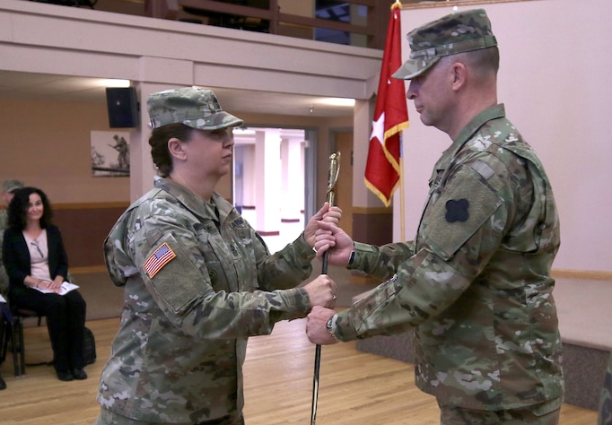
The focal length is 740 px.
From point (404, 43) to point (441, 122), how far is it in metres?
6.50

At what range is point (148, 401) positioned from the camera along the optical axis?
1.96 m

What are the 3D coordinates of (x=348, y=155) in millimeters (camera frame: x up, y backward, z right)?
(1025, -13496, 769)

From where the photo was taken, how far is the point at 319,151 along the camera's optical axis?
13259 mm

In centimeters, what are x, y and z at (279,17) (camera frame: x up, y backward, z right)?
(223, -862, -31)

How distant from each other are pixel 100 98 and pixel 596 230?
6158 mm

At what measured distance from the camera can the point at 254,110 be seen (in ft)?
37.0

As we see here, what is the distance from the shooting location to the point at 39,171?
1014cm

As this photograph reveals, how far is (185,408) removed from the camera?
198 centimetres

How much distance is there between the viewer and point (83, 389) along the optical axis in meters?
4.93

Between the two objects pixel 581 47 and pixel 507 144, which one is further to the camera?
pixel 581 47

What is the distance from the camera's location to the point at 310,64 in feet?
28.4

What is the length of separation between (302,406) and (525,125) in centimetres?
416

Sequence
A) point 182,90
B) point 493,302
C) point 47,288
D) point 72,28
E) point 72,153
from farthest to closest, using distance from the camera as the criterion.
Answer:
point 72,153, point 72,28, point 47,288, point 182,90, point 493,302

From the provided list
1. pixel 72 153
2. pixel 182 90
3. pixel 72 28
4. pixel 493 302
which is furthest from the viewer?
pixel 72 153

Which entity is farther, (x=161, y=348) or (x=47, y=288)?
(x=47, y=288)

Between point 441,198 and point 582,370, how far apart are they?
3332mm

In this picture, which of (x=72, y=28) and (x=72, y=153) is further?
(x=72, y=153)

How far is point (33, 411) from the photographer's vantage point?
14.6 feet

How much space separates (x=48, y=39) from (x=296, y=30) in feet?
19.7

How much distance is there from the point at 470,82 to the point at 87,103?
923 centimetres

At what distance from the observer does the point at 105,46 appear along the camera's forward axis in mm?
7082

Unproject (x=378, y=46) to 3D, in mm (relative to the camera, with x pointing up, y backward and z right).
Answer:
(2076, -9409, 901)
